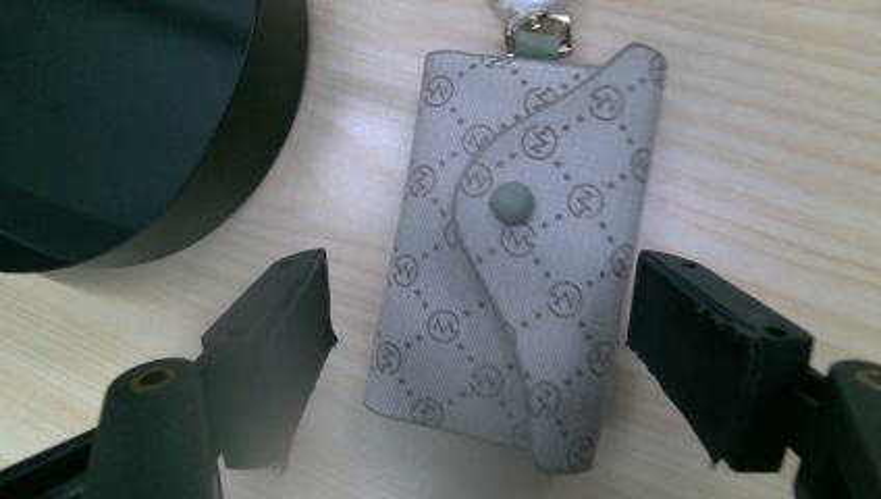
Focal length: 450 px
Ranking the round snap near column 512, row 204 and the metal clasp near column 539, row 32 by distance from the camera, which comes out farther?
The metal clasp
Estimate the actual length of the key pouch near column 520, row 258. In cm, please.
Around 9.8cm
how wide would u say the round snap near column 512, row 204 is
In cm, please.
Around 1.0cm
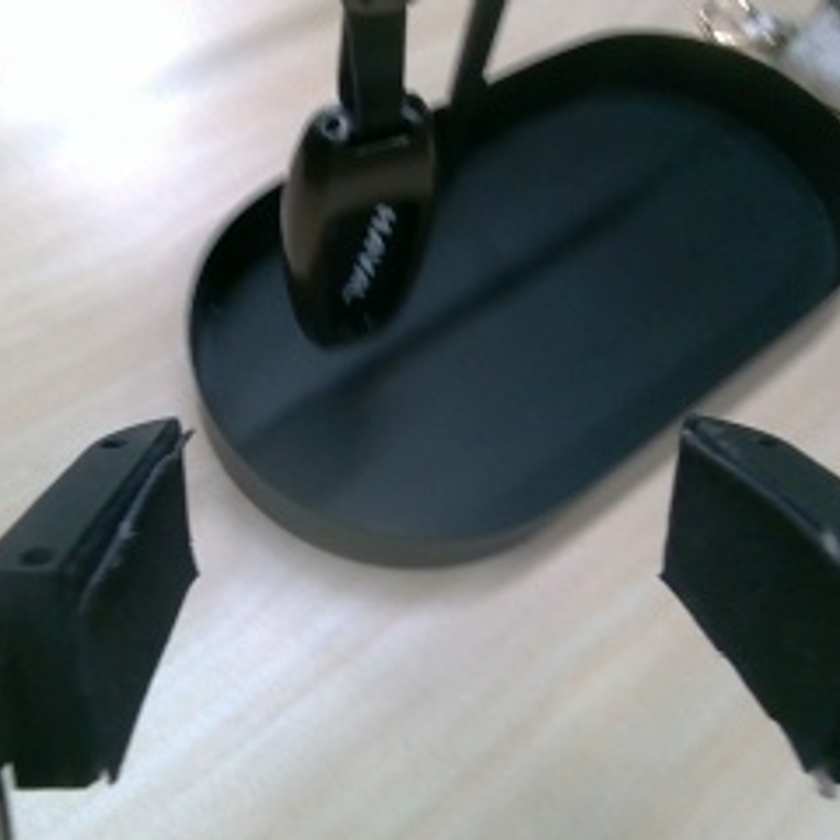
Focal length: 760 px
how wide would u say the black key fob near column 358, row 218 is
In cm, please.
Around 3.8cm
